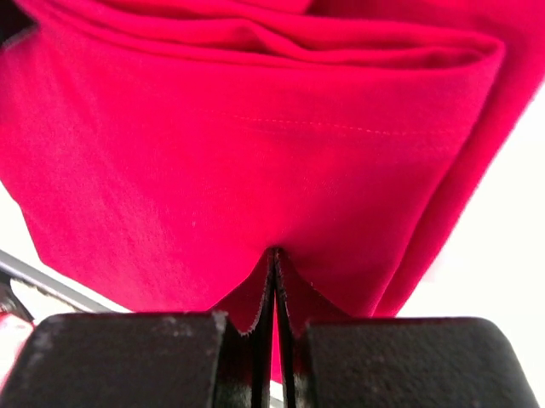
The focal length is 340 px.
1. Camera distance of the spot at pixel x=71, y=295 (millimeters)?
Around 272 mm
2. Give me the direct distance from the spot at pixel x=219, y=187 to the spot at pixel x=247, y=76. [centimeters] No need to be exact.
Around 4 cm
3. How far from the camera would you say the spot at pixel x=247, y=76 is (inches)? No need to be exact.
Around 4 in
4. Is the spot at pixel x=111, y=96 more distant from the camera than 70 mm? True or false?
True
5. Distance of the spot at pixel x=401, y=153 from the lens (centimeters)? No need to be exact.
Around 9 cm
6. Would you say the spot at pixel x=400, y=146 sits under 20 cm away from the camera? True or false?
True
